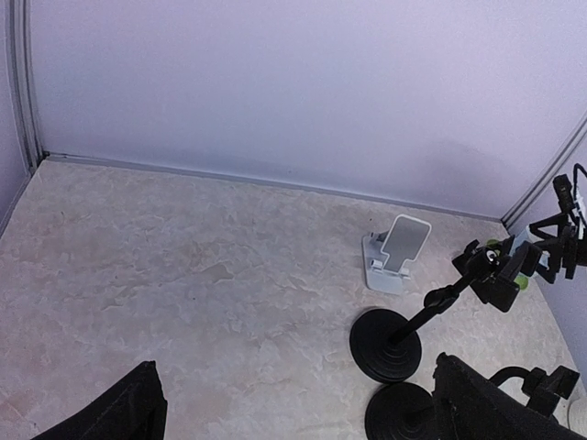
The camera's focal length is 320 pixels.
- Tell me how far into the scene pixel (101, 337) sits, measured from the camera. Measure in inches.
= 12.1
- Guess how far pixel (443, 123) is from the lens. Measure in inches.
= 22.4
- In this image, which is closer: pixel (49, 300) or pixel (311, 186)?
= pixel (49, 300)
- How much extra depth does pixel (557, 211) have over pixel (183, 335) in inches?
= 13.5
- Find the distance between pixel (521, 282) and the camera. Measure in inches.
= 24.0
